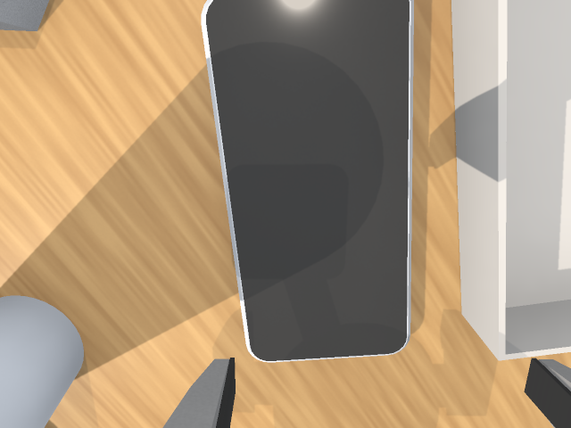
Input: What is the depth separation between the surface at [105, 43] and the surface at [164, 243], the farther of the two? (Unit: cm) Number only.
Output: 2.2
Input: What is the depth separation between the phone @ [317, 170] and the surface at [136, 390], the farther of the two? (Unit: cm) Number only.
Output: 4.1
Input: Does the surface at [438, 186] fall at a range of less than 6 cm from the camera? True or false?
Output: false
